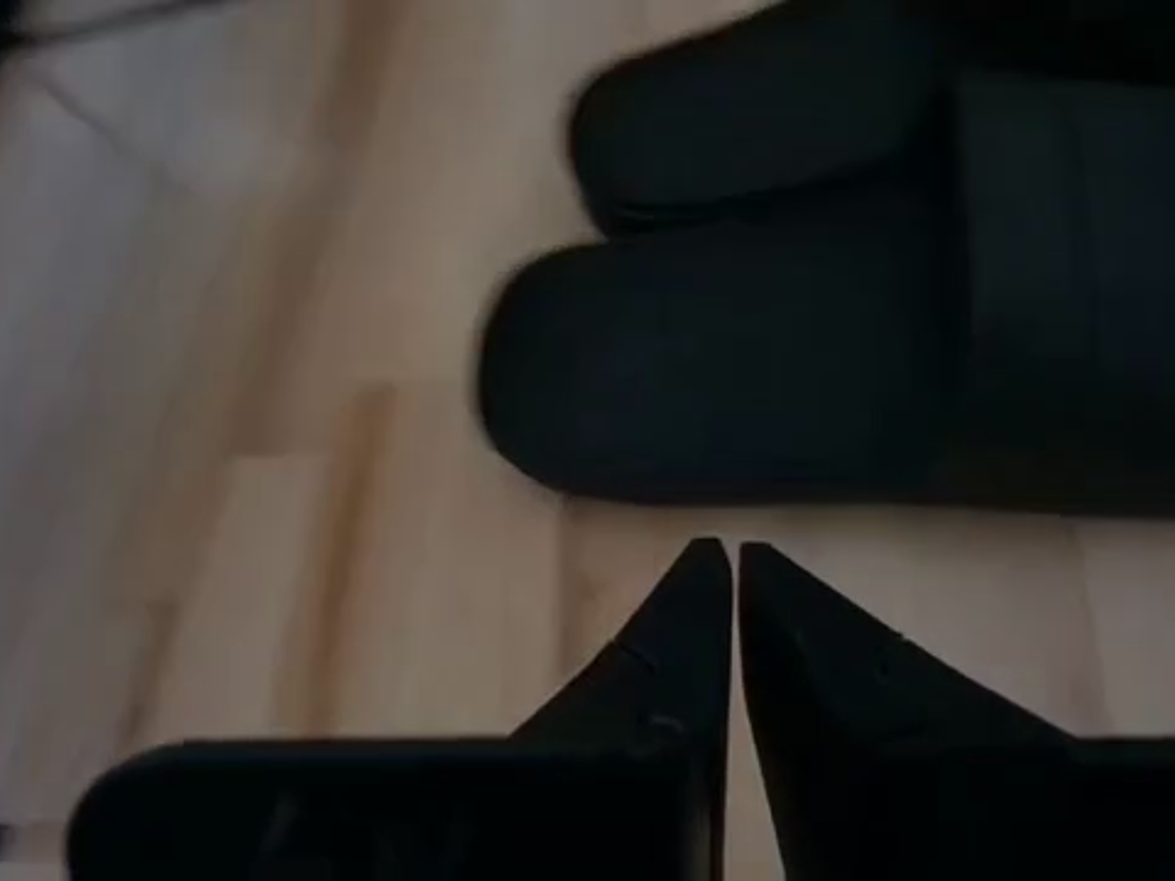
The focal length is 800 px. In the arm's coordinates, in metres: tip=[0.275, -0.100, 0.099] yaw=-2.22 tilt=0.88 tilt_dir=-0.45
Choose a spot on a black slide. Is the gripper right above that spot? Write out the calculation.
Black slide: at (1090, 316)
Going straight down, the gripper lands at: (797, 723)
Error right in the picture ≈ 0.073 m
Error up in the picture ≈ 0.069 m
Picture right, in the arm's axes = (cos(yaw), sin(yaw)) = (cos(-2.22), sin(-2.22)) = (-0.605, -0.797)
Picture up, in the arm's axes = (-sin(yaw), cos(yaw)) = (0.797, -0.605)
Move = error right × picture right + error up × picture up = 0.073 × (-0.605, -0.797) + 0.069 × (0.797, -0.605) = (0.011, -0.100) m
New position = tip + move = (0.275, -0.100) + (0.011, -0.100) = (0.286, -0.200) m
Distance to move = √(0.011² + (-0.100)²) = 0.101 m
Lined up (within 0.02 m)? 0.101 ≥ 0.02, so no
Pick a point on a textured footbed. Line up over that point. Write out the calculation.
Textured footbed: at (720, 365)
Going straight down, the gripper lands at: (797, 723)
Error right in the picture ≈ -0.011 m
Error up in the picture ≈ 0.091 m
Picture right, in the arm's axes = (cos(yaw), sin(yaw)) = (cos(-2.22), sin(-2.22)) = (-0.605, -0.797)
Picture up, in the arm's axes = (-sin(yaw), cos(yaw)) = (0.797, -0.605)
Move = error right × picture right + error up × picture up = -0.011 × (-0.605, -0.797) + 0.091 × (0.797, -0.605) = (0.079, -0.046) m
New position = tip + move = (0.275, -0.100) + (0.079, -0.046) = (0.354, -0.146) m
Distance to move = √(0.079² + (-0.046)²) = 0.091 m
Lined up already (within 0.02 m)? 0.091 ≥ 0.02, so no
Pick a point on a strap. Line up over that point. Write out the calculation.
Strap: at (1146, 316)
Going straight down, the gripper lands at: (797, 723)
Error right in the picture ≈ 0.084 m
Error up in the picture ≈ 0.069 m
Picture right, in the arm's axes = (cos(yaw), sin(yaw)) = (cos(-2.22), sin(-2.22)) = (-0.605, -0.797)
Picture up, in the arm's axes = (-sin(yaw), cos(yaw)) = (0.797, -0.605)
Move = error right × picture right + error up × picture up = 0.084 × (-0.605, -0.797) + 0.069 × (0.797, -0.605) = (0.004, -0.109) m
New position = tip + move = (0.275, -0.100) + (0.004, -0.109) = (0.279, -0.209) m
Distance to move = √(0.004² + (-0.109)²) = 0.109 m
Lined up already (within 0.02 m)? 0.109 ≥ 0.02, so no
